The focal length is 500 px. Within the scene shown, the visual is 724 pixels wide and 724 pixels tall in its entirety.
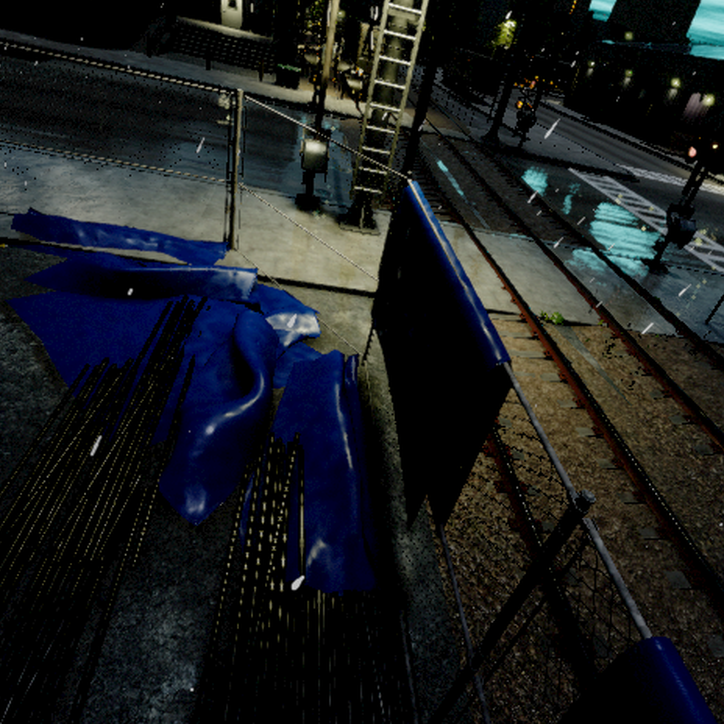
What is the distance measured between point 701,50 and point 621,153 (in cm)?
2238

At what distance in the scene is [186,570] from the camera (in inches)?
198

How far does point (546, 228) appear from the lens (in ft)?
56.9

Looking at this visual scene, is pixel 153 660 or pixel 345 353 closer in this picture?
pixel 153 660

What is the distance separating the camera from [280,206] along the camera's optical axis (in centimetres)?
1341

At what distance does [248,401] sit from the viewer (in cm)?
629

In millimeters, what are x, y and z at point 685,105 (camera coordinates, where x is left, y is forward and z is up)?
(-30649, 45642, 24235)

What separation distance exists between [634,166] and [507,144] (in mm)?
12431

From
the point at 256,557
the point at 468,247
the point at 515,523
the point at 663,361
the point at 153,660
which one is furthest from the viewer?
the point at 468,247

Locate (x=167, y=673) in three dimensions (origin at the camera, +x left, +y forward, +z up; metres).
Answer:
(1.62, 4.29, -2.61)

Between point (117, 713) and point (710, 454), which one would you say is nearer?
point (117, 713)

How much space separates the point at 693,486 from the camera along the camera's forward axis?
7463mm

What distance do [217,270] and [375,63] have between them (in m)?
5.87

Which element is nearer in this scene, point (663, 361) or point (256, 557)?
point (256, 557)

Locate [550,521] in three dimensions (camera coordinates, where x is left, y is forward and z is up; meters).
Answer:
(-2.37, 6.19, -2.00)

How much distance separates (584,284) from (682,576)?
9.00 m

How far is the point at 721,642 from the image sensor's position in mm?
5242

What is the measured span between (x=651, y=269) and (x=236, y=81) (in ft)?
79.9

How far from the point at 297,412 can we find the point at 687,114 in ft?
183

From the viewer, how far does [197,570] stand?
5054mm

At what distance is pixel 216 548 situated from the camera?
208 inches

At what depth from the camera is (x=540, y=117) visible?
5073 centimetres

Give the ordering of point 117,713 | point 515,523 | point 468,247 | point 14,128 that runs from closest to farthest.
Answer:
point 117,713
point 515,523
point 468,247
point 14,128
